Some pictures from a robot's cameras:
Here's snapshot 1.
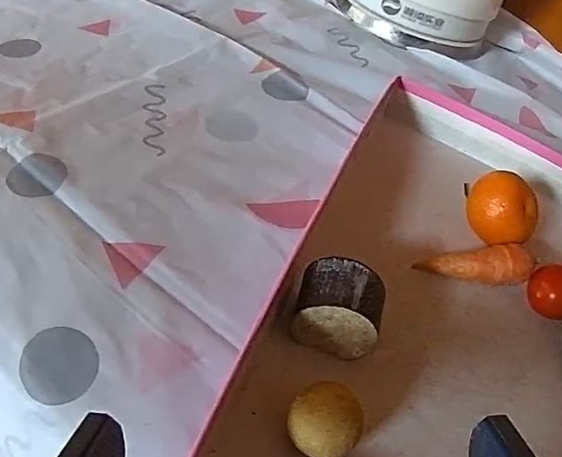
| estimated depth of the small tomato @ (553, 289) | 23.1 centimeters |
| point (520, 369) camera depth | 21.6 centimeters |
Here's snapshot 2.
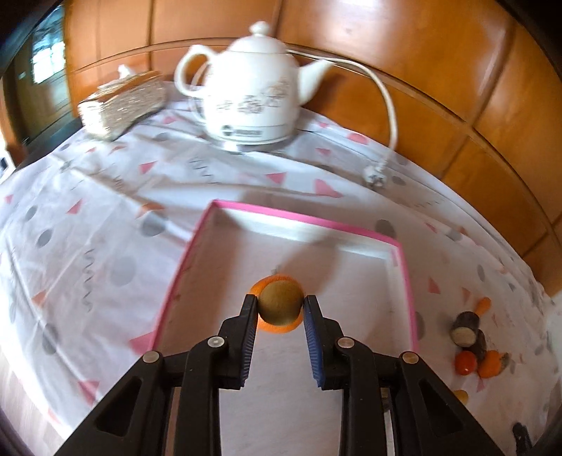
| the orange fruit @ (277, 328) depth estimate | 12.9 centimeters |
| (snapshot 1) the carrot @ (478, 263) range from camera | 24.0 centimeters |
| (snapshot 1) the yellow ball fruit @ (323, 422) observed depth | 15.8 centimeters |
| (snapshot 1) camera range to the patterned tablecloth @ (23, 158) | 24.2 centimeters |
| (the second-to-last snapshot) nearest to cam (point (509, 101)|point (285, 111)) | point (285, 111) |
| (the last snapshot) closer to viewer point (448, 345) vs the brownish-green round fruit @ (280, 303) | the brownish-green round fruit @ (280, 303) |
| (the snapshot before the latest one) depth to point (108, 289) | 20.1 centimeters |
